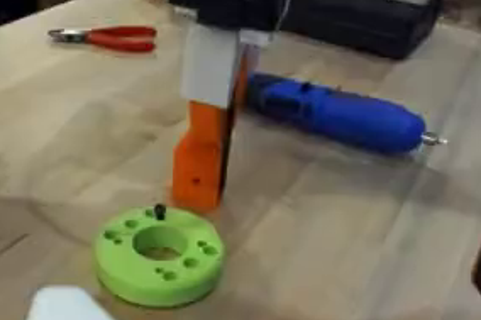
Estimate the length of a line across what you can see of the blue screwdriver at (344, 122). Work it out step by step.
True size ≈ 4.5 cm
Edges: (340, 141), (352, 93)
Apparent size = √((352 - 340)² + (141 - 93)²) = 49 px
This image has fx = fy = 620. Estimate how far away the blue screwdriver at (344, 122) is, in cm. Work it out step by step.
Depth = focal length × true size / apparent size = 620 × 4.5 / 49 = 56.9 cm
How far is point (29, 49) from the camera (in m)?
0.73
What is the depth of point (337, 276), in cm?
43.7
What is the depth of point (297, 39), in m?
0.82
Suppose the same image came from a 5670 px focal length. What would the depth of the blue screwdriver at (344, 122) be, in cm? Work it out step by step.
Depth = focal length × true size / apparent size = 5670 × 4.5 / 49 = 520.7 cm
